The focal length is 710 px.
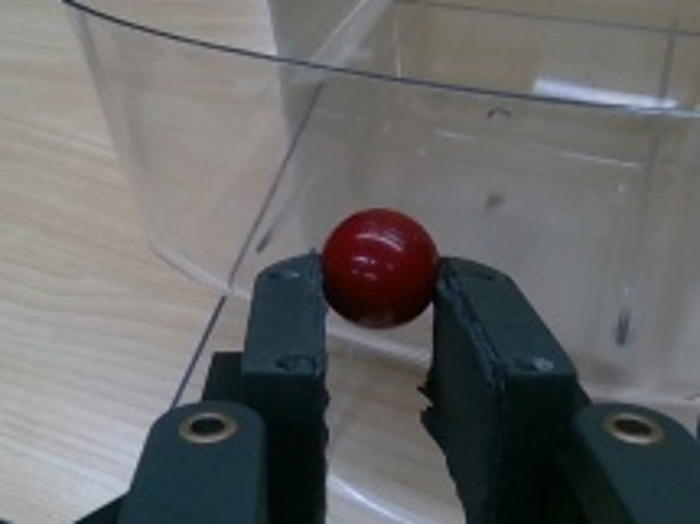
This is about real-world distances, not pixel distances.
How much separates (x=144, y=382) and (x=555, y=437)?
0.682 feet

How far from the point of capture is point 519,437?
0.252 ft

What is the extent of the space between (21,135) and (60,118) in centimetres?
2.3

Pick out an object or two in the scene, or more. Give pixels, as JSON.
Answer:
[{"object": "clear container", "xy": [512, 96]}]

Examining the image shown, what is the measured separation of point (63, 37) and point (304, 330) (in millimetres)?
436

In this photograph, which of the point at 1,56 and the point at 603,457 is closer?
the point at 603,457

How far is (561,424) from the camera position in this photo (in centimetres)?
7.7

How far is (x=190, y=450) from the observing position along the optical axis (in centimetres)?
6.6

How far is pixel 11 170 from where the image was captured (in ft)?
1.162

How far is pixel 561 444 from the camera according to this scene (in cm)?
7.7

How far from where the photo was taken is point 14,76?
41.9cm

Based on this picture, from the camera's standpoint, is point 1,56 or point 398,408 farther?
point 1,56

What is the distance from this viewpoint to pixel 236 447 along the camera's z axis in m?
0.067

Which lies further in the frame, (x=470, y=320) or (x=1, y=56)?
(x=1, y=56)

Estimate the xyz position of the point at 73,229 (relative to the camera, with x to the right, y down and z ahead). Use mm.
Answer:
(-127, -15, 320)

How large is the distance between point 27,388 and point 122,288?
56 mm

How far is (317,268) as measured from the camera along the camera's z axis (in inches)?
4.24

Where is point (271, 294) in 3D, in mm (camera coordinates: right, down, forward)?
(-10, 4, 94)
